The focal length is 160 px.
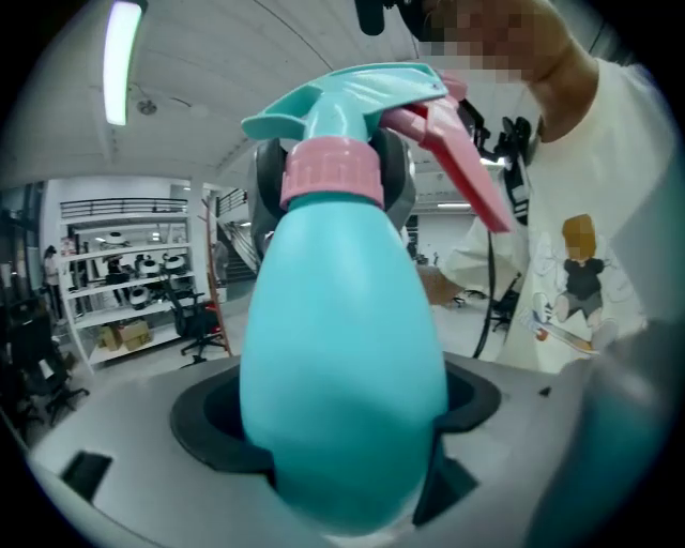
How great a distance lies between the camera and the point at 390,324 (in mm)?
88

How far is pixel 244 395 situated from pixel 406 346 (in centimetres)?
11.7

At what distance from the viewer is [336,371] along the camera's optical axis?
0.082 m

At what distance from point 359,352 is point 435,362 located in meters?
0.053

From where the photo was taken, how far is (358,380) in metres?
0.081

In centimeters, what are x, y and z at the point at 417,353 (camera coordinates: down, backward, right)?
(5.0, -8.7, 4.7)

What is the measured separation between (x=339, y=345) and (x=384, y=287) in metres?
0.041

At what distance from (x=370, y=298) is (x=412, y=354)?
4.4 centimetres

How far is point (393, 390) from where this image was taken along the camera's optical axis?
0.081 metres

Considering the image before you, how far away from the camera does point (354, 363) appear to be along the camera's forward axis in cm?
8.3

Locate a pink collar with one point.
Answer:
[331, 170]

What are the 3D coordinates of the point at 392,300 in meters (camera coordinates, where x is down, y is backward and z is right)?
(0.017, -0.090, 0.029)

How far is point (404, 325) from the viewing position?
8.9 centimetres

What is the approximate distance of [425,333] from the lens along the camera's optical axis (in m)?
0.091

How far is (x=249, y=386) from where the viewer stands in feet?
0.288
